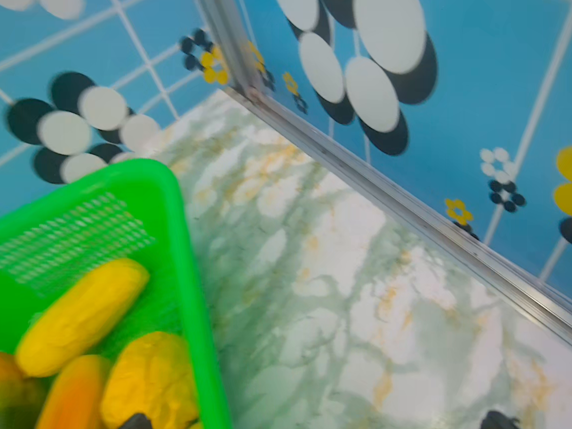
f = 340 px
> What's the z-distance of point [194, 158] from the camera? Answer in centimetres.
45.3 centimetres, roughly.
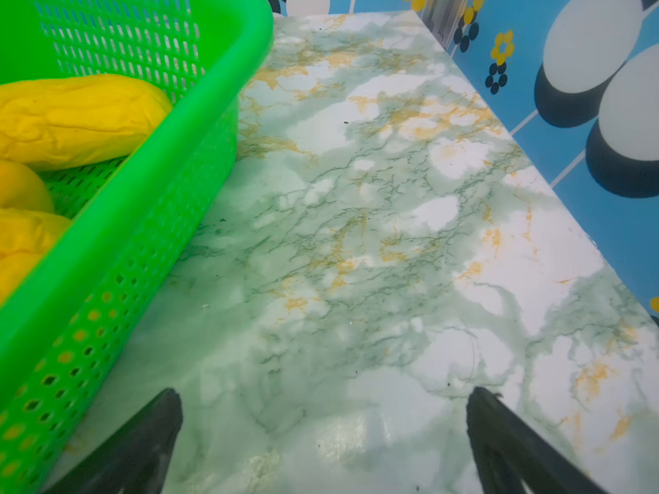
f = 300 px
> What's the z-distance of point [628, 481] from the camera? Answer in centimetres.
15.2 centimetres, roughly.
